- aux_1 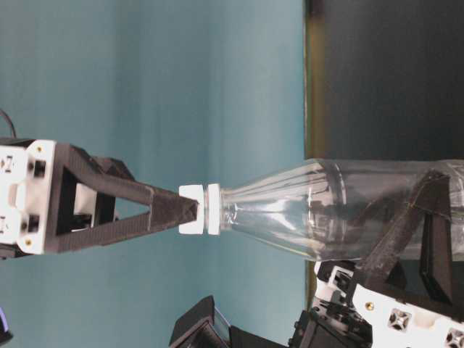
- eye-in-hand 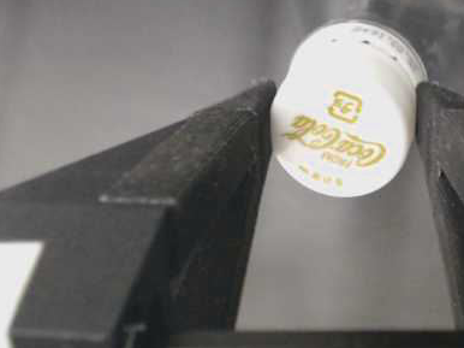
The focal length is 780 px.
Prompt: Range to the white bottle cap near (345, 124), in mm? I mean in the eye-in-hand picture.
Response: 151 millimetres

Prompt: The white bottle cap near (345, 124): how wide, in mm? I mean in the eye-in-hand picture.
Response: 27 millimetres

